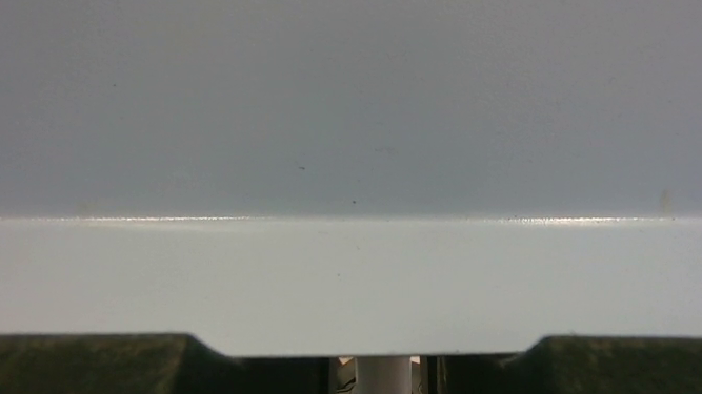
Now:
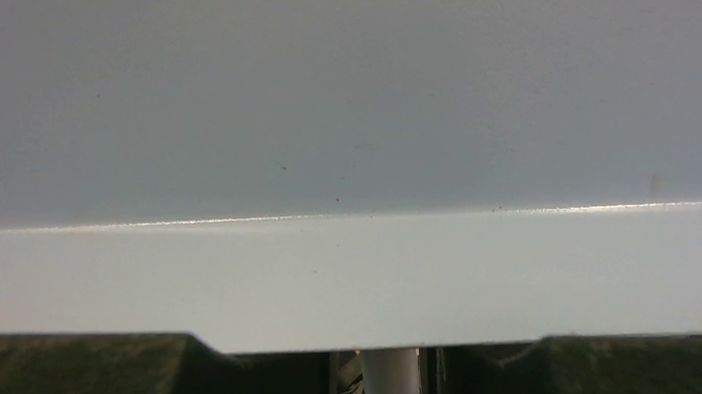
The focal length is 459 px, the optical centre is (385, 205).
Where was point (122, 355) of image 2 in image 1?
on the gripper
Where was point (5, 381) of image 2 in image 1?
on the gripper
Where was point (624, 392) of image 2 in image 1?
on the gripper
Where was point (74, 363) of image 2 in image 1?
on the gripper
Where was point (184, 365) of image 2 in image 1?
on the gripper
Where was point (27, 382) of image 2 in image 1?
on the gripper
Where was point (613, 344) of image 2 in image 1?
on the gripper
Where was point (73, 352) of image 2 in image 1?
on the gripper
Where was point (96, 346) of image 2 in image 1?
on the gripper
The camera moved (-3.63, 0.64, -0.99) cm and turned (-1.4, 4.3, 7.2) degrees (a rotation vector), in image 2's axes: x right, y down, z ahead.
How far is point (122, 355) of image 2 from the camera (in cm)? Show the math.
In image 1: it moves with the camera, so can't triangulate
Depth ≈ 3.4 cm
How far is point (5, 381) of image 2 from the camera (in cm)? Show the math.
In image 1: it moves with the camera, so can't triangulate
Depth ≈ 3.2 cm
